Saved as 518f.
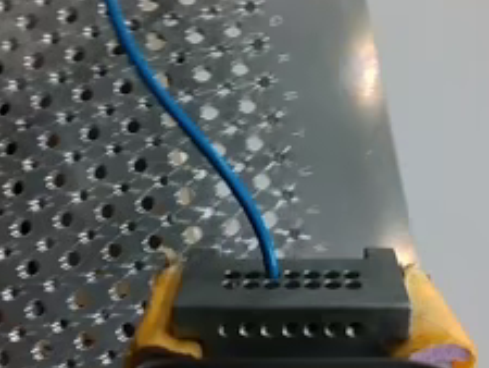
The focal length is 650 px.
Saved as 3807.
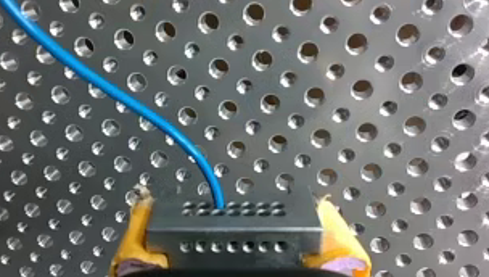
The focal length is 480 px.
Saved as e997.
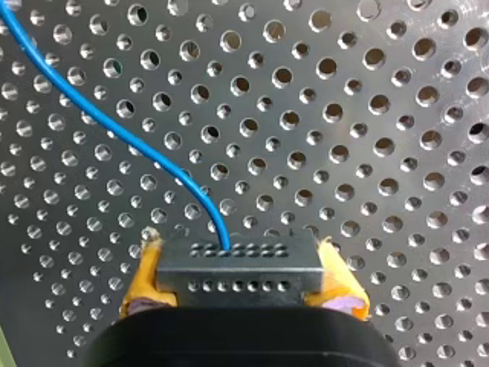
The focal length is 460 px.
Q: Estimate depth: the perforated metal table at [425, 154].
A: Approx. 8 inches
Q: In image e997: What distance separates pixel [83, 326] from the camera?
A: Approx. 11 inches
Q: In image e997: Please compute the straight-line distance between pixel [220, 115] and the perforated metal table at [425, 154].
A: Approx. 4 inches
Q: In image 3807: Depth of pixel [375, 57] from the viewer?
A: Approx. 8 inches
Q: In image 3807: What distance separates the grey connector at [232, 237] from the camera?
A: Approx. 4 inches
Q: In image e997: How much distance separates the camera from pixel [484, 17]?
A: Approx. 8 inches
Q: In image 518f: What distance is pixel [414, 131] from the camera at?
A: Approx. 14 inches
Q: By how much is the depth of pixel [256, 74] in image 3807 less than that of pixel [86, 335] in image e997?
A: 3 inches
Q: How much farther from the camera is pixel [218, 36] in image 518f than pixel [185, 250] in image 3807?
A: 9 inches
